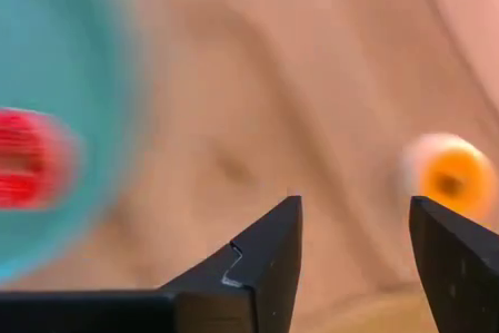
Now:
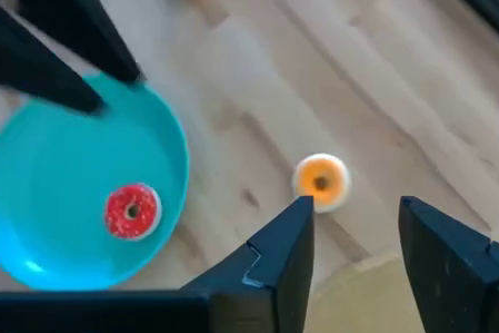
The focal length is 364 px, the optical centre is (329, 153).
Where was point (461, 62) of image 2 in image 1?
out of view
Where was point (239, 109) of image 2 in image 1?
[237, 10]
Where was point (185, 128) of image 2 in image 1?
[131, 22]
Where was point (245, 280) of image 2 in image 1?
on the gripper
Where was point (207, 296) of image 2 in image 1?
on the gripper
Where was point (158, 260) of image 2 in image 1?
[66, 242]
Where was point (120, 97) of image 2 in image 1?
out of view
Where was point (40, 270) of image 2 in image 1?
out of view
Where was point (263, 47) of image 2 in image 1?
out of view
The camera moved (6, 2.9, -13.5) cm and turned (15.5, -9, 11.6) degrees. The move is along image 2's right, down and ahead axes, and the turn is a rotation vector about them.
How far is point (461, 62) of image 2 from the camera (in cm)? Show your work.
In image 1: out of view, so can't triangulate
Estimated depth ~ 33.8 cm
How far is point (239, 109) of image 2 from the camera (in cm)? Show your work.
In image 1: (237, 10)
Lens distortion: small
Without the rotation = (237, 10) rotated by (-15.5, 9, -11.6) degrees = (285, 131)
Parallax in x = 285 - 239 = 46 px
Pixels from centre = 285 - 329 = -44 px
Depth = (focal length * move right - pixels from centre * move ahead) / parallax = (364 * 6 - (-44) * (-13.5)) / 46 = (2184 - 594) / 46 = 1590 / 46 = 34.6 cm
